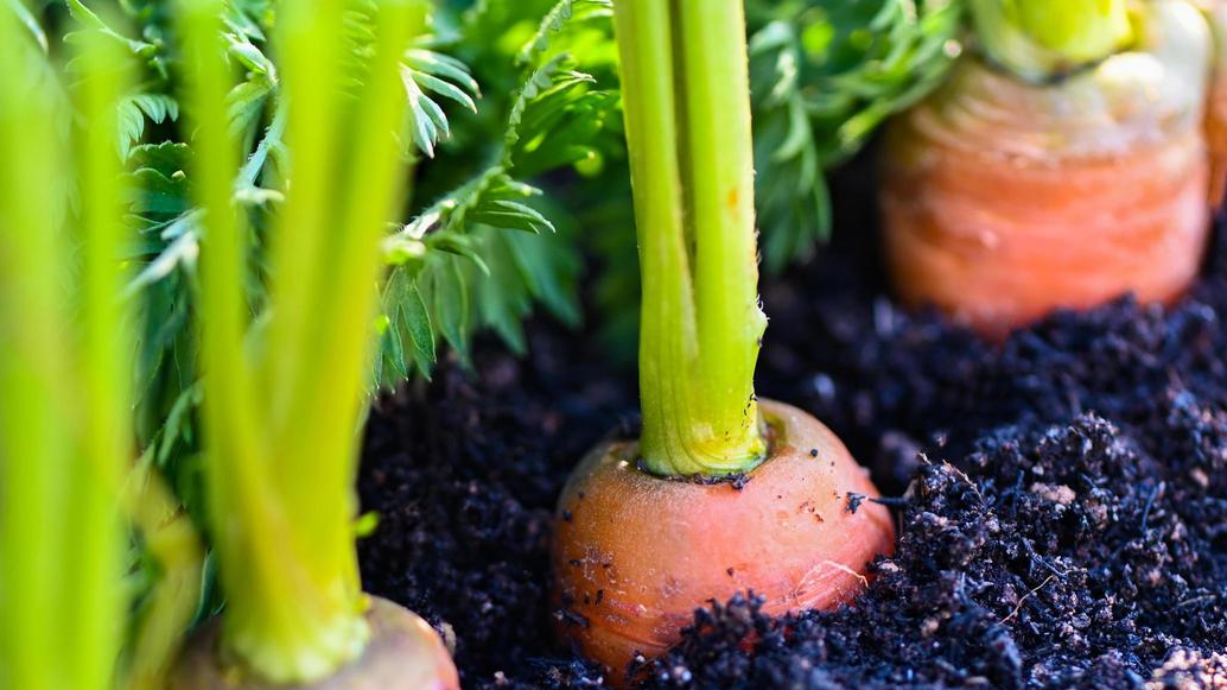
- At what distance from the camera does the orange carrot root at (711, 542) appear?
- About 27.4 cm
